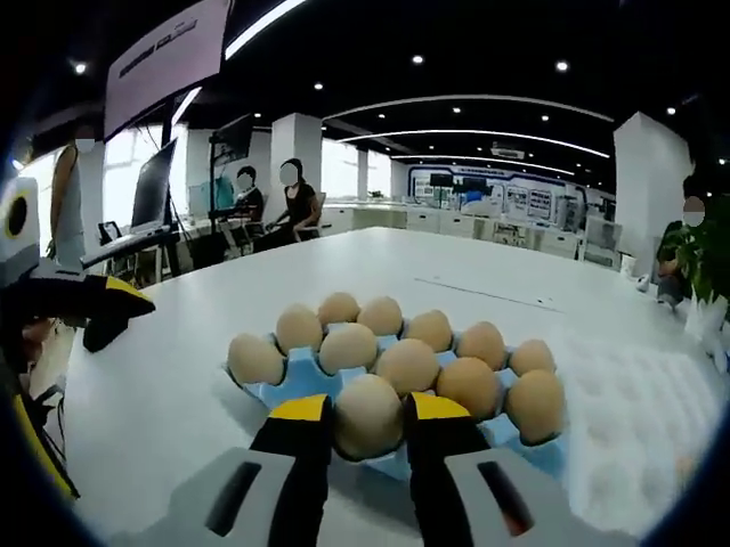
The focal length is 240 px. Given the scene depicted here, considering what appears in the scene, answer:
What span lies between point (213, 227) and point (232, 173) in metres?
3.48

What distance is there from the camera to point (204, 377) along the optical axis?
0.17 m

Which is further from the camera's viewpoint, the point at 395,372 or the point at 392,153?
the point at 392,153

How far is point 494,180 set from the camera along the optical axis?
18.818ft

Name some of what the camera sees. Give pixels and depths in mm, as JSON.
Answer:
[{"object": "egg tray", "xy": [277, 384], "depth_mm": 153}]

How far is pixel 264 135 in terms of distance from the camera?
4351mm

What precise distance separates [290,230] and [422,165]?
5.05 meters

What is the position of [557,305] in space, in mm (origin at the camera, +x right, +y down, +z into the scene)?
(336, 41, 333)

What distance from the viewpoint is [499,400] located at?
120 millimetres

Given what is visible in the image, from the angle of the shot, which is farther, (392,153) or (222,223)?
(392,153)

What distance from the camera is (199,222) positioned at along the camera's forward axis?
181.9 cm

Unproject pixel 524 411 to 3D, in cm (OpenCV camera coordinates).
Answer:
(9.1, 7.6, 10.4)

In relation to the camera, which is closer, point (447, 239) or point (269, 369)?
point (269, 369)

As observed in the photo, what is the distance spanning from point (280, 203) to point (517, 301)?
4.63 meters

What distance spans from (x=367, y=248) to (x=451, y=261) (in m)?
0.25

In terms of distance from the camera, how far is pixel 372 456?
0.10 meters

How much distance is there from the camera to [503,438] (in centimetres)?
9.5

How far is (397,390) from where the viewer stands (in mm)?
134
